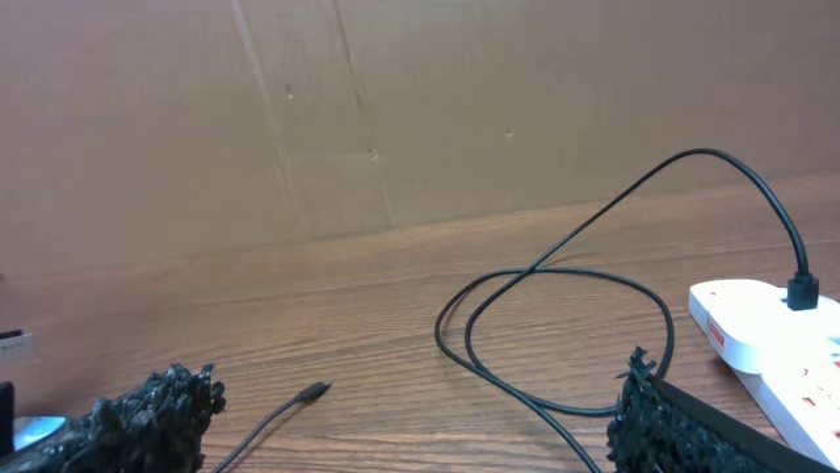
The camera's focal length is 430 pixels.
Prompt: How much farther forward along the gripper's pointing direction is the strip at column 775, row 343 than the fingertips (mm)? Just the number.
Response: 132

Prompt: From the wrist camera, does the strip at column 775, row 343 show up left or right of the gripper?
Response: right

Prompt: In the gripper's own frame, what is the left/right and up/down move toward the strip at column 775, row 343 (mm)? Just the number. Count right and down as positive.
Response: (214, 92)

